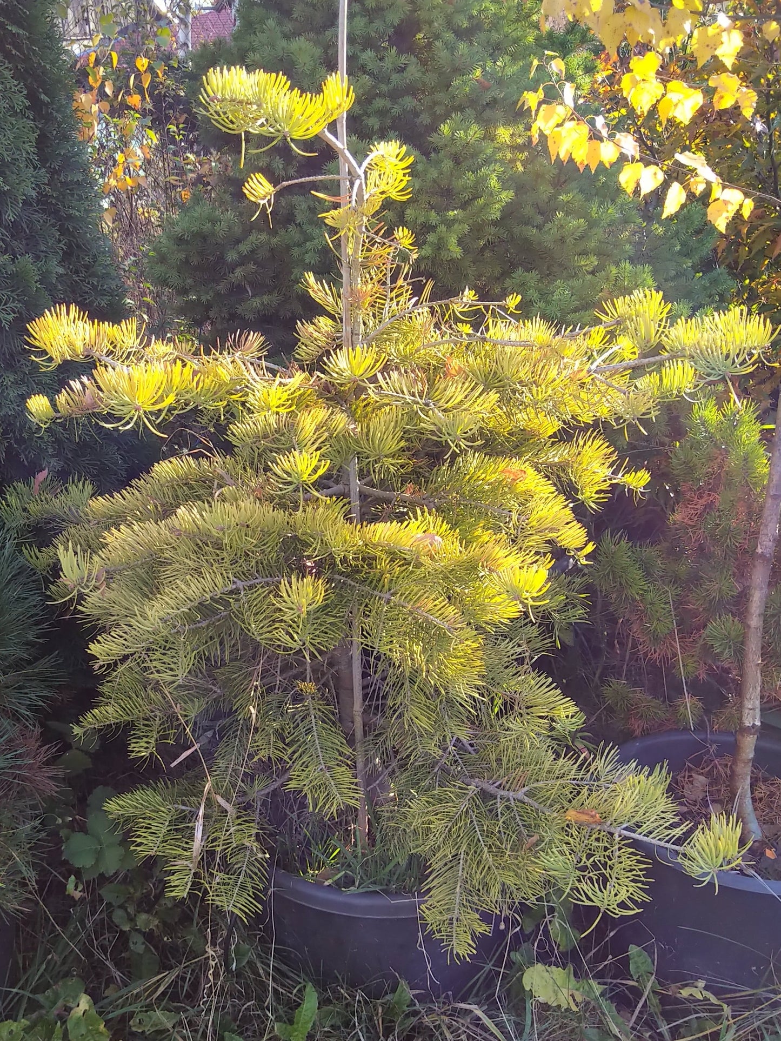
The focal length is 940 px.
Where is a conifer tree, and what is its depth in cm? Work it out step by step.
Location: (371, 561)
Edges: (278, 74), (452, 948)
Apparent size = sqrt((452 - 278)^2 + (948 - 74)^2) = 891 px
Actual size: about 147.6 cm
Depth = focal length * actual size / apparent size = 940 * 147.6 / 891 = 155.7 cm
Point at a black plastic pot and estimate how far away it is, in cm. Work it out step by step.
Location: (368, 940)
Edges: (271, 913), (499, 961)
Apparent size = sqrt((499 - 271)^2 + (961 - 913)^2) = 233 px
Actual size: about 43.5 cm
Depth = focal length * actual size / apparent size = 940 * 43.5 / 233 = 175.5 cm
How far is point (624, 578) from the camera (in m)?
2.091
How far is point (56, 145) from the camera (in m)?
2.174
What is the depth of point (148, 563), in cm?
155.3
